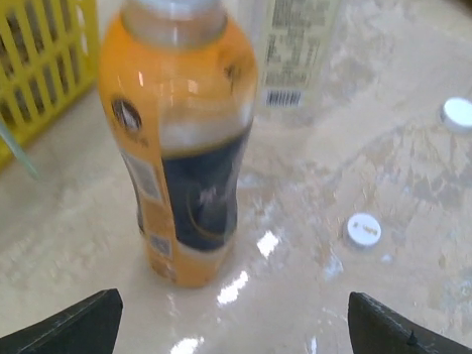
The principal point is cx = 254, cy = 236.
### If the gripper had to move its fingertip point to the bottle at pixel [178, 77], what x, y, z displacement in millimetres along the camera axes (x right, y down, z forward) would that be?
(-17, -78, -17)

